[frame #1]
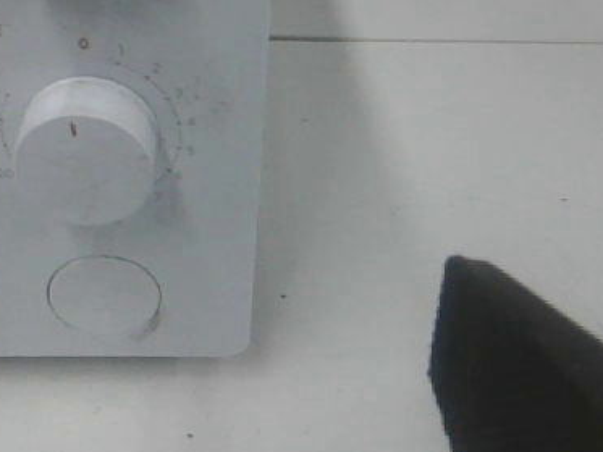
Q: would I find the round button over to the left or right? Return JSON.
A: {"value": "left"}
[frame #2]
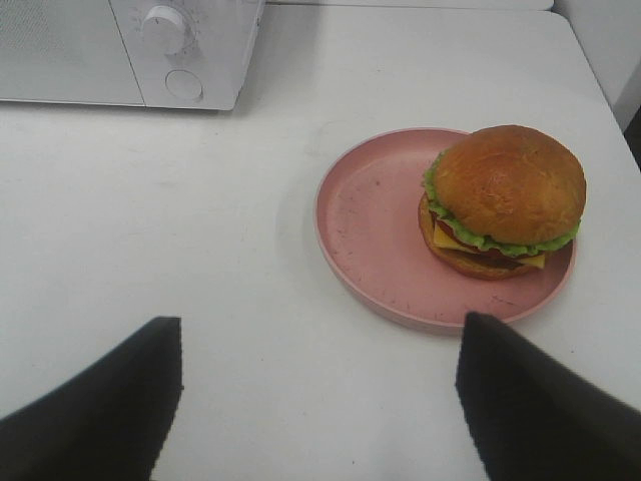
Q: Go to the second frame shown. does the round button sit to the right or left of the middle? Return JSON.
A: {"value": "left"}
